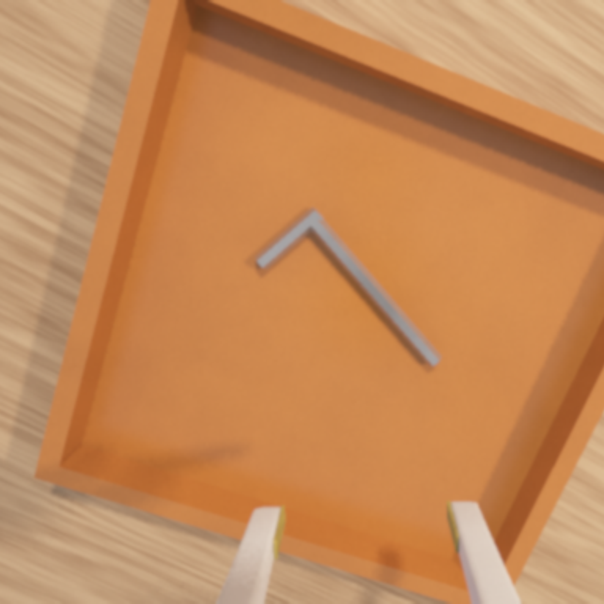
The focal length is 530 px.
how much further does the gripper need to advance to be level with the hex key
(Unit: millimeters)
Answer: Looks like 58 mm.
how much further does the gripper need to advance to be level with the tray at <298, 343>
(Unit: millimeters)
Answer: Looks like 64 mm.
how much further does the gripper need to advance to be level with the surface at <198, 554>
(Unit: millimeters)
Answer: Looks like 70 mm.
